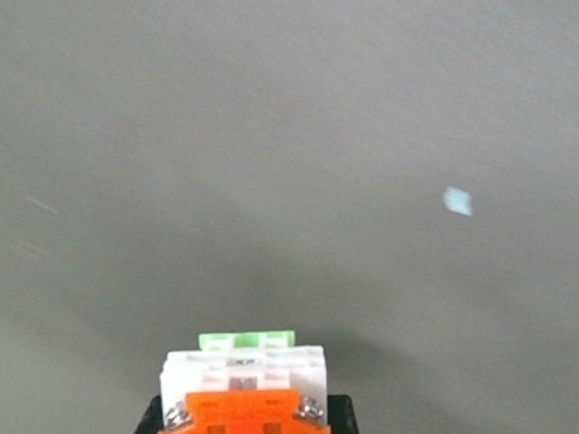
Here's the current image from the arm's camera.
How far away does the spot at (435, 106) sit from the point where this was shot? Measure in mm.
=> Estimated at 160 mm.
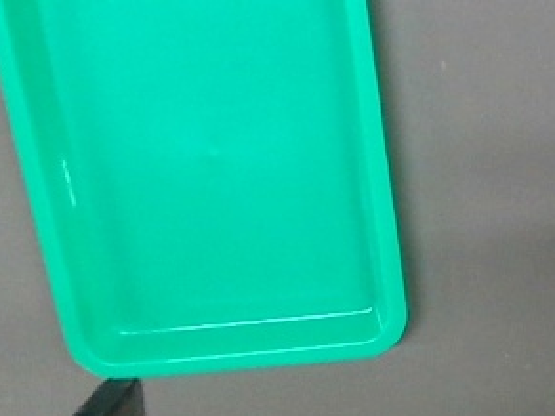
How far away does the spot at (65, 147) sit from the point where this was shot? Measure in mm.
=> Estimated at 593 mm.
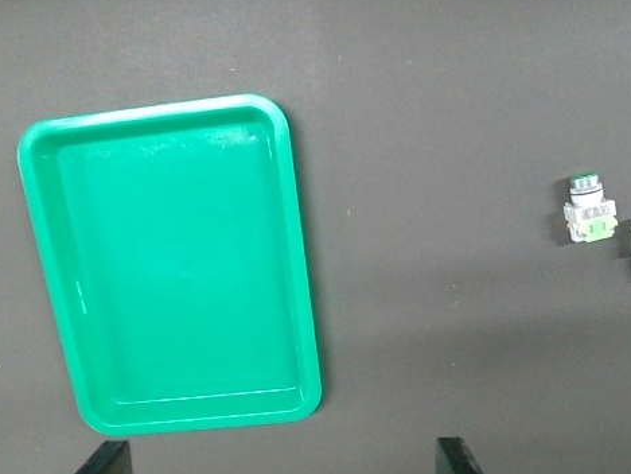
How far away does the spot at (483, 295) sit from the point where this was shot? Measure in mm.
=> Estimated at 536 mm.
